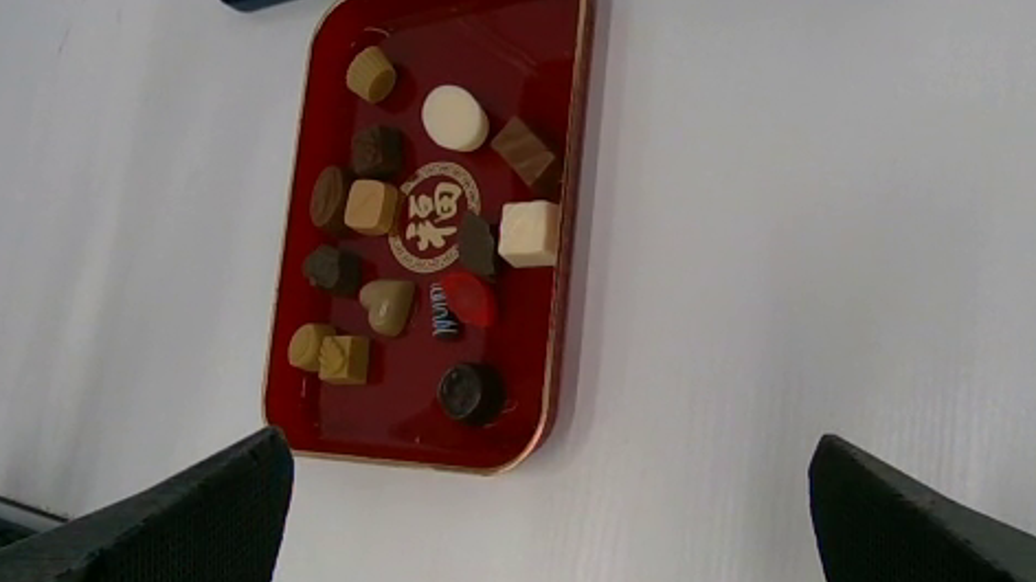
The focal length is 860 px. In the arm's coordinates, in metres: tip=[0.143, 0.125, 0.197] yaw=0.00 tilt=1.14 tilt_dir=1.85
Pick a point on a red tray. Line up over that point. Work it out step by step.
Red tray: at (494, 27)
Going straight down, the gripper lands at: (821, 490)
Offset right in the picture: about -0.143 m
Offset up in the picture: about 0.223 m
Picture right, in the arm's axes = (cos(yaw), sin(yaw)) = (cos(0.00), sin(0.00)) = (1.000, 0.000)
Picture up, in the arm's axes = (-sin(yaw), cos(yaw)) = (0.000, 1.000)
Move = offset right * picture right + offset up * picture up = -0.143 * (1.000, 0.000) + 0.223 * (0.000, 1.000) = (-0.143, 0.223) m
Target = tip + move = (0.143, 0.125) + (-0.143, 0.223) = (0.000, 0.348) m
Length of the move = sqrt((-0.143)^2 + 0.223^2) = 0.265 m
Lined up before the move (within 0.02 m)? 0.265 >= 0.02, so no
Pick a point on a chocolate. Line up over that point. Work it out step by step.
Chocolate: at (332, 269)
Going straight down, the gripper lands at: (821, 490)
Offset right in the picture: about -0.227 m
Offset up in the picture: about 0.110 m
Picture right, in the arm's axes = (cos(yaw), sin(yaw)) = (cos(0.00), sin(0.00)) = (1.000, 0.000)
Picture up, in the arm's axes = (-sin(yaw), cos(yaw)) = (0.000, 1.000)
Move = offset right * picture right + offset up * picture up = -0.227 * (1.000, 0.000) + 0.110 * (0.000, 1.000) = (-0.227, 0.110) m
Target = tip + move = (0.143, 0.125) + (-0.227, 0.110) = (-0.084, 0.235) m
Length of the move = sqrt((-0.227)^2 + 0.110^2) = 0.252 m
Lined up before the move (within 0.02 m)? 0.252 >= 0.02, so no
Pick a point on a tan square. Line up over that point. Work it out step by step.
Tan square: at (372, 207)
Going straight down, the gripper lands at: (821, 490)
Offset right in the picture: about -0.206 m
Offset up in the picture: about 0.139 m
Picture right, in the arm's axes = (cos(yaw), sin(yaw)) = (cos(0.00), sin(0.00)) = (1.000, 0.000)
Picture up, in the arm's axes = (-sin(yaw), cos(yaw)) = (0.000, 1.000)
Move = offset right * picture right + offset up * picture up = -0.206 * (1.000, 0.000) + 0.139 * (0.000, 1.000) = (-0.206, 0.139) m
Target = tip + move = (0.143, 0.125) + (-0.206, 0.139) = (-0.063, 0.264) m
Length of the move = sqrt((-0.206)^2 + 0.139^2) = 0.249 m
Lined up before the move (within 0.02 m)? 0.249 >= 0.02, so no
